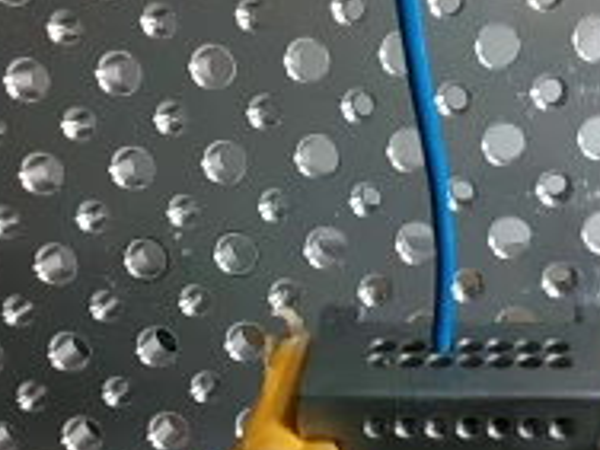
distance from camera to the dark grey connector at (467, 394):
12cm
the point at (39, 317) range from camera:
23cm
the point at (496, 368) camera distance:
13cm
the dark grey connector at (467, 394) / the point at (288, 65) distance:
10cm
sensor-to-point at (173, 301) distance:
22cm
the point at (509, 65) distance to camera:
19cm
